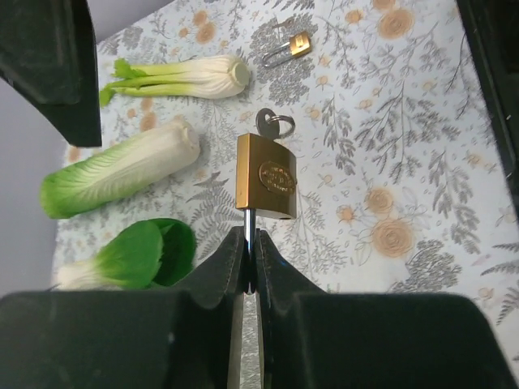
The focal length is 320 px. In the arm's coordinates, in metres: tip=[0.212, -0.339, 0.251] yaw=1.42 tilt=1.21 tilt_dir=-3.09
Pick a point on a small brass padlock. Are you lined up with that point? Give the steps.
Small brass padlock: at (265, 166)
Spot straight below the gripper: (349, 268)
Gap right in the image ≈ 0.018 m (measured in the arm's xy plane; from this camera angle, the point appears left of the landing spot)
Gap up in the image ≈ 0.024 m
Image right, in the arm's axes = (cos(yaw), sin(yaw)) = (cos(1.42), sin(1.42)) = (0.150, 0.989)
Image up, in the arm's axes = (-sin(yaw), cos(yaw)) = (-0.989, 0.150)
Move = gap right × image right + gap up × image up = 0.018 × (0.150, 0.989) + 0.024 × (-0.989, 0.150) = (-0.021, 0.021) m
Goal = tip + move = (0.212, -0.339) + (-0.021, 0.021) = (0.191, -0.318) m
Length of the move = √((-0.021)² + 0.021²) = 0.030 m
Lined up (within 0.02 m)? 0.030 ≥ 0.02, so no
